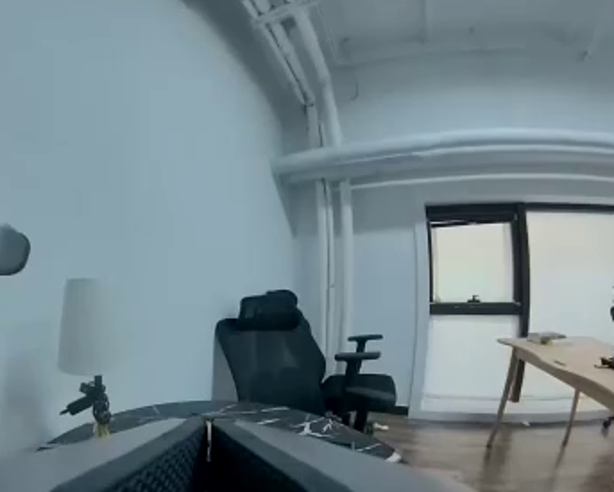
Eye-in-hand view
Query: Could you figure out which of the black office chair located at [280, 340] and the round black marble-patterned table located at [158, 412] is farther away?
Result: black office chair
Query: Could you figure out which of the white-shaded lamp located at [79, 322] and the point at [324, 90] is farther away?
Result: point at [324, 90]
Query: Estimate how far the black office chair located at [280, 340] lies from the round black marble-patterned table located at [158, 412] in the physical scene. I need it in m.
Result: 0.869
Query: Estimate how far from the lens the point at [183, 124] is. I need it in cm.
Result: 107.4
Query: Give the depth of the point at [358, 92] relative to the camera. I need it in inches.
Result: 94.9
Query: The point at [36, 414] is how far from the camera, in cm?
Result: 34.5
